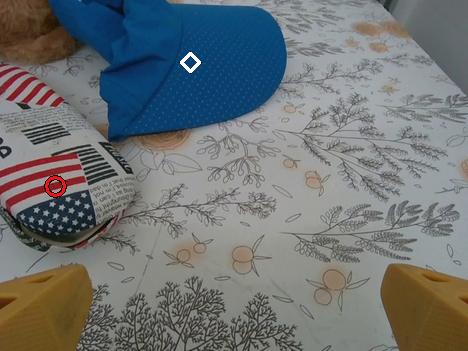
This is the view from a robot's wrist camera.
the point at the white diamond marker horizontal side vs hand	left
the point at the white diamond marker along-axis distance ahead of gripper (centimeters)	14.3
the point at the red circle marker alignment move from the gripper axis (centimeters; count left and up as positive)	[8.4, 0.9]
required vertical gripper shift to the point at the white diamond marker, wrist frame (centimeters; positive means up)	5.4
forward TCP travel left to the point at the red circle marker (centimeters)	4.7
